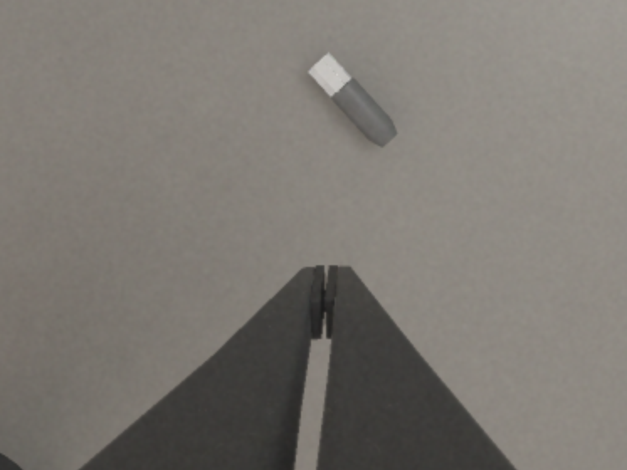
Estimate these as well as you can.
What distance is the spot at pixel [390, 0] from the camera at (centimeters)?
29.2

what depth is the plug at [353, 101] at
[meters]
0.294

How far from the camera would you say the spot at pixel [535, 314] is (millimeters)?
327

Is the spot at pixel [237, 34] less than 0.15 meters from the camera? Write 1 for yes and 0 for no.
0

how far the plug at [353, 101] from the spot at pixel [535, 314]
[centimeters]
13.3

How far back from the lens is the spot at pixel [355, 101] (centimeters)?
29.4

